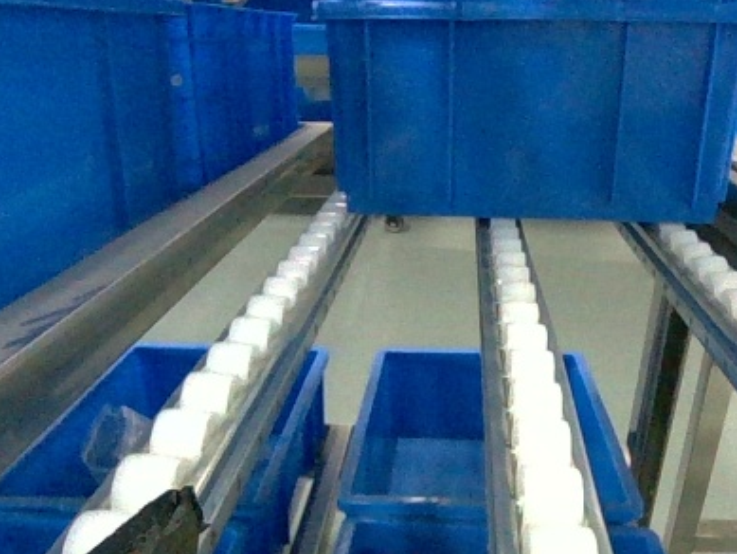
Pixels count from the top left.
How far does the point at (237, 109) lie from the point of view of this shot?
[A] 80.6 cm
[B] 50.4 cm
[A]
Depth-wise, which is further back, the point at (690, 505) or the point at (400, 190)?
[A] the point at (400, 190)
[B] the point at (690, 505)
[B]
Give me the depth of the point at (705, 224).
[A] 122.1 cm
[B] 67.9 cm
[B]
